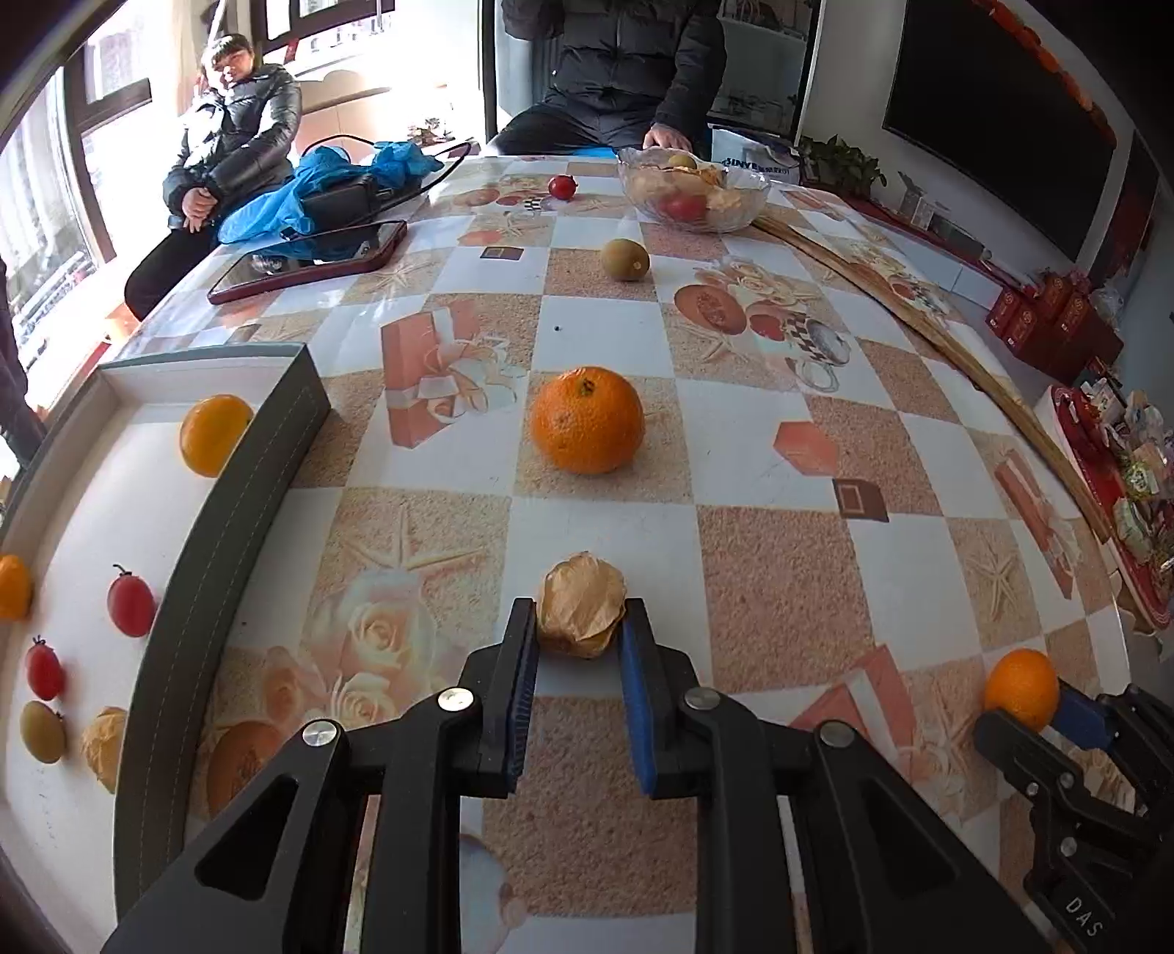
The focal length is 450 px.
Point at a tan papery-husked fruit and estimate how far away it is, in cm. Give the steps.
Location: (580, 599)
Edges: (565, 652), (595, 556)
Size in the image = √((595 - 565)² + (652 - 556)²) = 101 px
Real size ≈ 2.6 cm
Distance = focal length · real size / size in the image = 450 · 2.6 / 101 = 11.6 cm
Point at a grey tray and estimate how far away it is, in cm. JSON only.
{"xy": [221, 514], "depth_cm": 11.1}
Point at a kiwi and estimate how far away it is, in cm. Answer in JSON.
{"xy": [626, 259], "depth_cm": 22.2}
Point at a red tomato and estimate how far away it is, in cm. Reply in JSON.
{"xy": [562, 186], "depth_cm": 31.0}
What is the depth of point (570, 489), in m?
0.155
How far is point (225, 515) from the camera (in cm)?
11.3
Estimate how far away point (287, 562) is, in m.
0.133
